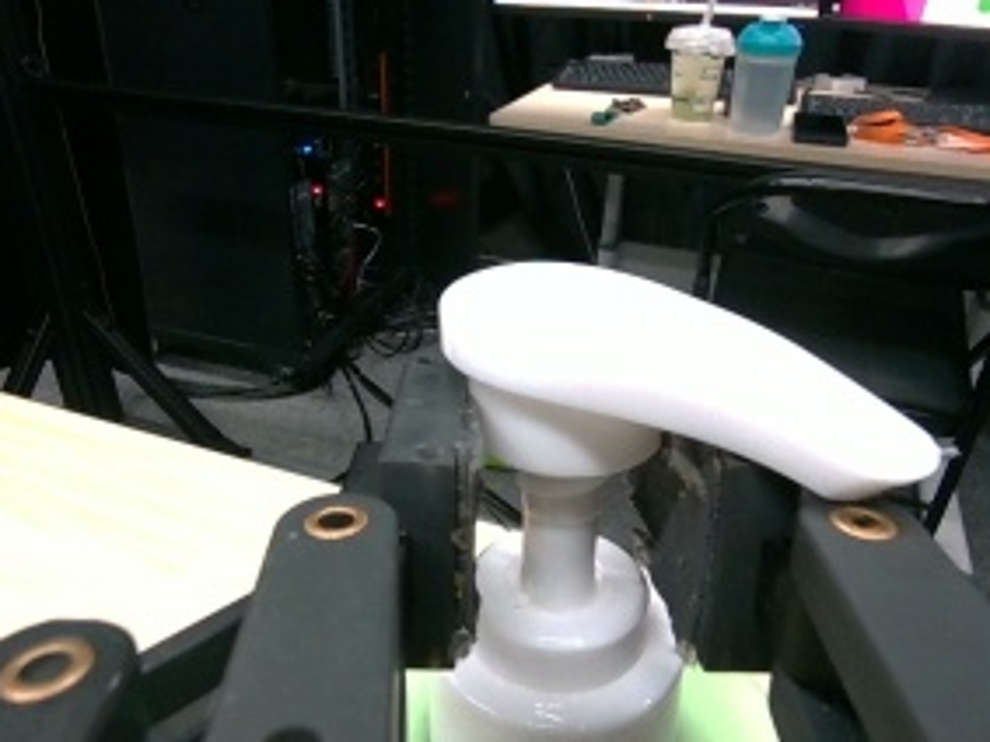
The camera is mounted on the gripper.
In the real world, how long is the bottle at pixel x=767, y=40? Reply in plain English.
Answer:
6.1 in or so.
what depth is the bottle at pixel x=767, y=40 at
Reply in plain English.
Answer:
Roughly 41.9 in from the viewpoint.
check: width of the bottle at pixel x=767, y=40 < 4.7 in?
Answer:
Yep.
